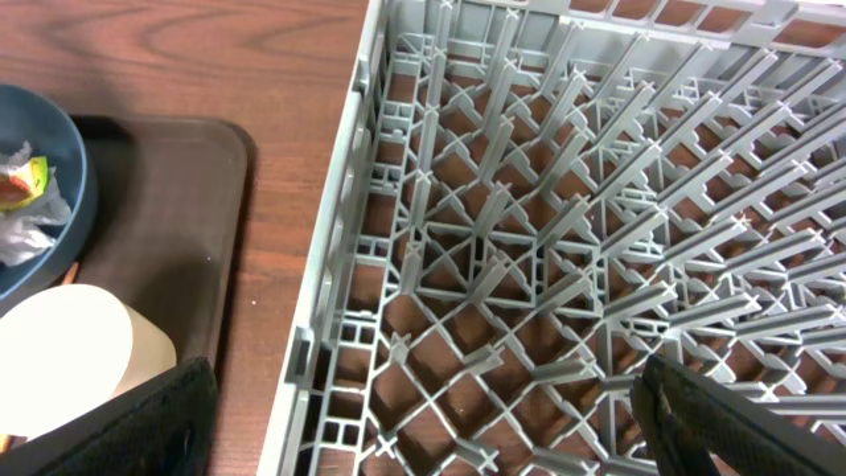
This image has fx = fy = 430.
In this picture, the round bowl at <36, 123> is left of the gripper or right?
left
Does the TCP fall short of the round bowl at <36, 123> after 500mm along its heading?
no
